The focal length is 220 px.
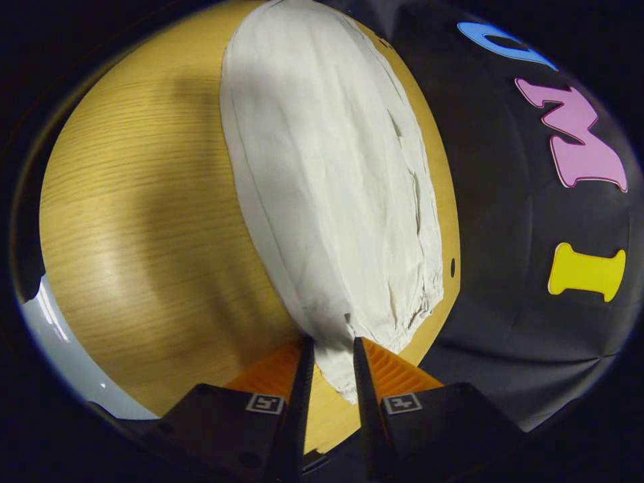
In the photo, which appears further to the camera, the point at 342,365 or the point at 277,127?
the point at 342,365

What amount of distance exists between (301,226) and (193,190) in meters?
0.064

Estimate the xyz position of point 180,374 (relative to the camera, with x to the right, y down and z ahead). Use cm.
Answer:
(-7.5, 7.8, 7.3)

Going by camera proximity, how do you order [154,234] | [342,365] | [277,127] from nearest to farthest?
[154,234], [277,127], [342,365]

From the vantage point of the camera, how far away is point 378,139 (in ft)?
0.609

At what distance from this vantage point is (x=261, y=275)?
0.382 ft

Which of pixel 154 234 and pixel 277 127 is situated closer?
pixel 154 234

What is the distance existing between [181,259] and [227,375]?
0.257ft

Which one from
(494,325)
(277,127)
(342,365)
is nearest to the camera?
(277,127)

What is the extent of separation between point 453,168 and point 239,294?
0.757m

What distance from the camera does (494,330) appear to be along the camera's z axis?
0.487 m

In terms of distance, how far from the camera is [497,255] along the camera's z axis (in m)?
0.504

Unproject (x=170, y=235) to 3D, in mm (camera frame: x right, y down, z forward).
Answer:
(-70, -4, 81)

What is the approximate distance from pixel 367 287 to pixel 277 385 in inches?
4.70

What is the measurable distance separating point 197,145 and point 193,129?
0.011m

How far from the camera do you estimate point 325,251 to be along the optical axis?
0.433ft

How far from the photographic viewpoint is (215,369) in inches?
3.48

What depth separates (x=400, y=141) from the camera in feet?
0.808

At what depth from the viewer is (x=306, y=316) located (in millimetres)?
131

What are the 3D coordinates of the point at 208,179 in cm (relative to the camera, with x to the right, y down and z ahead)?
(-5.8, -3.6, 9.5)

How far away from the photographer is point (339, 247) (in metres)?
0.152

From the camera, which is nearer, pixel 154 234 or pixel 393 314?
pixel 154 234

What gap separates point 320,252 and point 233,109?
111 mm
